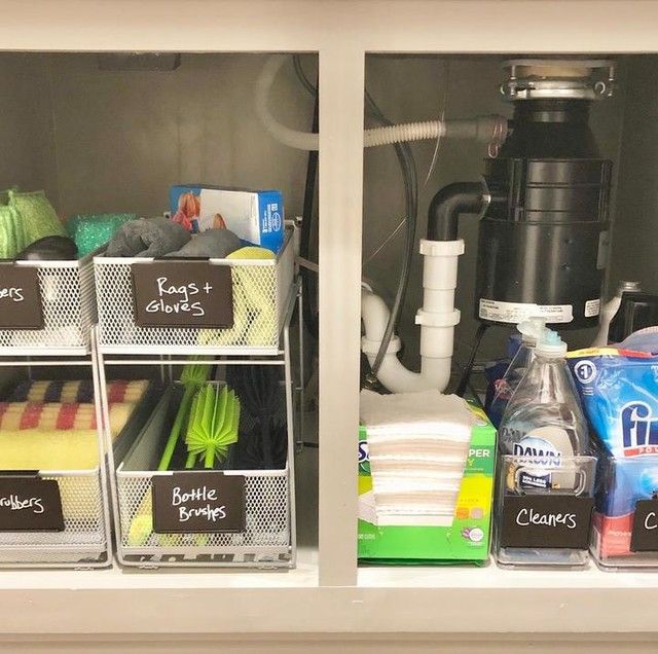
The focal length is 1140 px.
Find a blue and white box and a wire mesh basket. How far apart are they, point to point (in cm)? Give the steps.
Blue and white box: at (230, 212), depth ≈ 133.2 cm
Wire mesh basket: at (248, 310), depth ≈ 120.9 cm
Offset across the image ≈ 11.9 cm
Depth offset = 133.2 - 120.9 = 12.3 cm
Straight-line distance = √(offset across the image² + depth offset²) = √(11.9² + 12.3²) = 17.1 cm
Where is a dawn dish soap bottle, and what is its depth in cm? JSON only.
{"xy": [545, 446], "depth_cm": 123.7}
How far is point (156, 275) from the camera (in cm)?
119.2
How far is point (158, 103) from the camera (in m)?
1.60
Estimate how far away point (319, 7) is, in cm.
109.4
